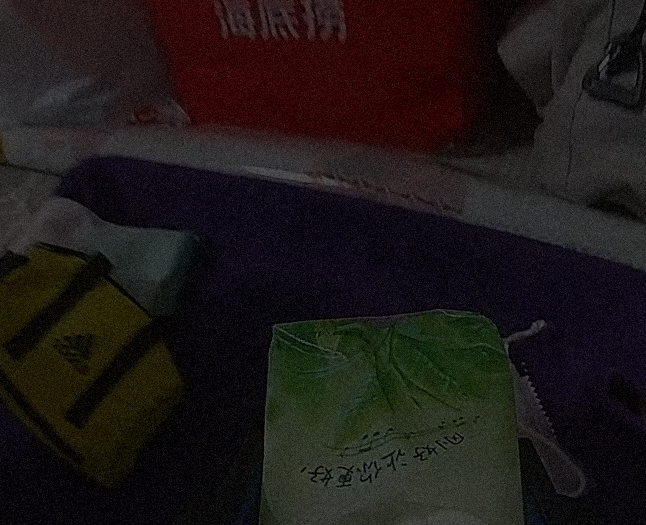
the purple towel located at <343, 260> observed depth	26.7 centimeters.
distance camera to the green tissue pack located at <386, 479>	9.4 centimeters.
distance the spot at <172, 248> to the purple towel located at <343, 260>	9.2 centimeters.
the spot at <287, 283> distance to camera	27.1 centimeters.
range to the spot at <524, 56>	26.7 centimeters.
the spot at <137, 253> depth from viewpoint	27.8 centimeters.
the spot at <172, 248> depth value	28.1 centimeters.
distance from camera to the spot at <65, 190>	31.5 centimeters.
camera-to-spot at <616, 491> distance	14.2 centimeters.
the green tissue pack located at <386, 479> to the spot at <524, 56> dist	25.2 centimeters.
